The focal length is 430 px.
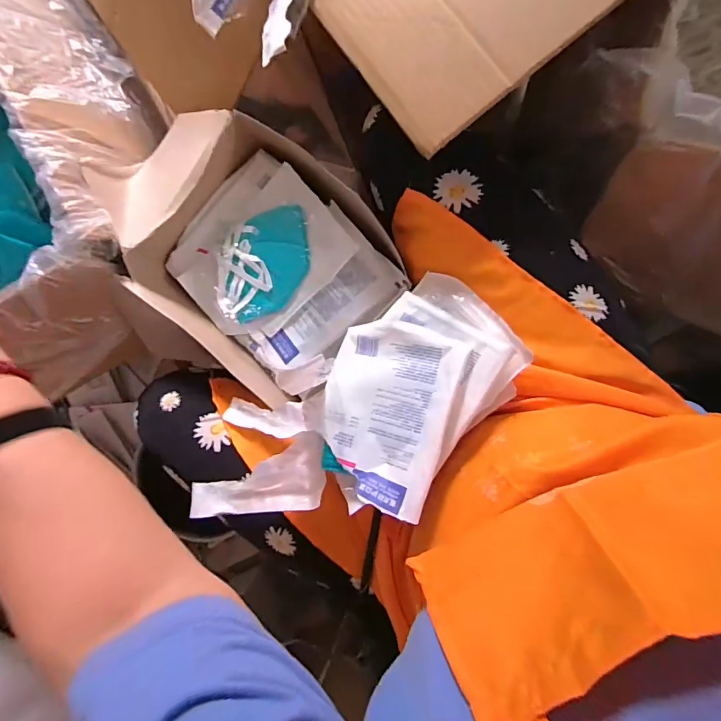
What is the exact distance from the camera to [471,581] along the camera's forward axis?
0.906 ft

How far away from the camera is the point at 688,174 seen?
38.4 cm

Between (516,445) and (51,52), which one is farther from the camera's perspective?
(51,52)

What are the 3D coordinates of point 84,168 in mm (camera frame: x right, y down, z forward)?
(-299, -207, 467)

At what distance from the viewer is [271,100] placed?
0.93m

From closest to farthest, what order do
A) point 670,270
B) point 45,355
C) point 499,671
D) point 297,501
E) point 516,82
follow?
point 499,671 → point 516,82 → point 297,501 → point 670,270 → point 45,355

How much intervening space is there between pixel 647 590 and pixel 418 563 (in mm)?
153

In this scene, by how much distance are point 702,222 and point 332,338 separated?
37.8 cm

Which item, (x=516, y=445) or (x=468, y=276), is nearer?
(x=516, y=445)

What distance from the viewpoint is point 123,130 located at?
49.5 centimetres

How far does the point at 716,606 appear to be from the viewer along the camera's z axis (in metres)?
0.18

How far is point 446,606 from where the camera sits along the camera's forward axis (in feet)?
0.89

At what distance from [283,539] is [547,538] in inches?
11.11

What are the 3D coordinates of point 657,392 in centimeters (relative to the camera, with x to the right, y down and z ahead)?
(25.9, 2.8, 37.7)

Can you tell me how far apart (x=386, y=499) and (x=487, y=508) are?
3.20 inches

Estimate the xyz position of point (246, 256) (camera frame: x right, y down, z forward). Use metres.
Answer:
(-0.130, -0.118, 0.492)

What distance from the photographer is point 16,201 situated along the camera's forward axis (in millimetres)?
609

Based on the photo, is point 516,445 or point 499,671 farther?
point 516,445

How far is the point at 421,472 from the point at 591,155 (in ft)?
1.10

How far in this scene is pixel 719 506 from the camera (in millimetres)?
226

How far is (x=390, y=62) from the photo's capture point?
361mm

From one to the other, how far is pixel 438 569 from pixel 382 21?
17.11 inches

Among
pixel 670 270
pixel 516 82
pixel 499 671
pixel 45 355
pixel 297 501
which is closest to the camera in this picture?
pixel 499 671
